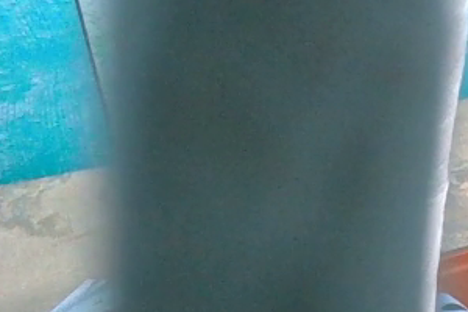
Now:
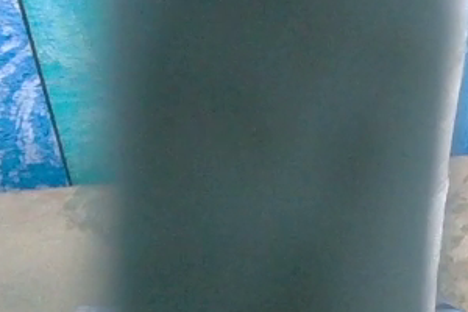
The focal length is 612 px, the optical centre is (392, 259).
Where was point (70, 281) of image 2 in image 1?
[3, 279]
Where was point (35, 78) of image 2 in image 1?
out of view
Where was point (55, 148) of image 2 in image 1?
out of view
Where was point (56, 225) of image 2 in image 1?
out of view
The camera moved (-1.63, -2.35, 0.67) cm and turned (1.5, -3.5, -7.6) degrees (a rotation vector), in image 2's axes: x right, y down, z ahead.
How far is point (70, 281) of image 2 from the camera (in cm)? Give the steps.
Same point in image 1: (3, 279)
Lens distortion: too large to triangulate
Depth by eye ≈ 40.7 cm
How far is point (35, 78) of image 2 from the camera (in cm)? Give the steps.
Same point in image 1: out of view, so can't triangulate
Depth by eye ≈ 41.7 cm
